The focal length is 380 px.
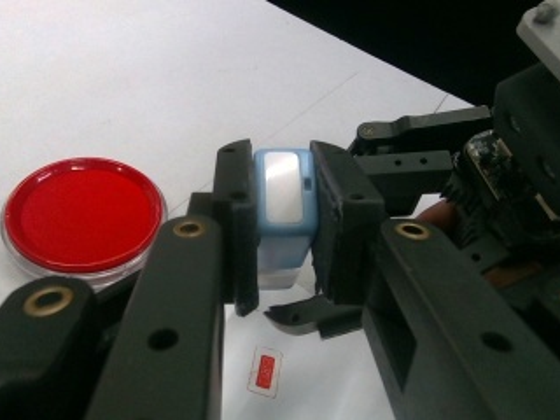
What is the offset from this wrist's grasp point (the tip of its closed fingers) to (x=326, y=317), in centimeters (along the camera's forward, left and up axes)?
(3.0, -1.9, -4.3)

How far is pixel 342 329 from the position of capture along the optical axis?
143 mm

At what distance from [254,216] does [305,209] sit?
0.066 ft

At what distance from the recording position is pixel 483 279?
6.6 centimetres

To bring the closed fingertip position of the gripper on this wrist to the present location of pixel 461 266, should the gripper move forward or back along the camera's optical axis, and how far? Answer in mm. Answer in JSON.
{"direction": "back", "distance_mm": 38}

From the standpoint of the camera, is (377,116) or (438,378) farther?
(377,116)

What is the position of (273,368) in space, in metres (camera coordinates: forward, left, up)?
(0.178, 0.003, -0.075)

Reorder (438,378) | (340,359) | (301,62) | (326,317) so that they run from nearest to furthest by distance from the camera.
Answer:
(438,378)
(326,317)
(340,359)
(301,62)

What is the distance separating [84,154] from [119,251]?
8.6 centimetres

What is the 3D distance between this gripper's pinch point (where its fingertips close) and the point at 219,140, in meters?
0.182

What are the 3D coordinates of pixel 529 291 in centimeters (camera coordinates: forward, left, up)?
(13.2, -8.3, -2.7)

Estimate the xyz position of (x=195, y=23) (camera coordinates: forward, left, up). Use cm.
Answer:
(39.4, 9.0, 19.7)

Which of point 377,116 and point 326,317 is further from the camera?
point 377,116

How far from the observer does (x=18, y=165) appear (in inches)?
8.24

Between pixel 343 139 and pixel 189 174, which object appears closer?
pixel 189 174

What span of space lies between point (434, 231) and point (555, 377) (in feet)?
0.115

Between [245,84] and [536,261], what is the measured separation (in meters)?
0.270

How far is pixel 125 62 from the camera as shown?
310mm

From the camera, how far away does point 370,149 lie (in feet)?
0.562

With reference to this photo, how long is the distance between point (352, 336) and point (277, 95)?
0.226 meters

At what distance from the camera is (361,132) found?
6.72 inches

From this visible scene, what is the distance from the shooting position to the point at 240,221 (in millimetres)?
84

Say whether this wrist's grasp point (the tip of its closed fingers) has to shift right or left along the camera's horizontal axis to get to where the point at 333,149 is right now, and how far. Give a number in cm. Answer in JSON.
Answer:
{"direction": "right", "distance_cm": 1.8}

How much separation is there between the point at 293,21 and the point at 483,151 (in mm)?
392

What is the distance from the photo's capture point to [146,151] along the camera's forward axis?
0.248 meters

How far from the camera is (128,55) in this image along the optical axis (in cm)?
31.9

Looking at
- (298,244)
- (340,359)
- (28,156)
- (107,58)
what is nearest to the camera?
(298,244)
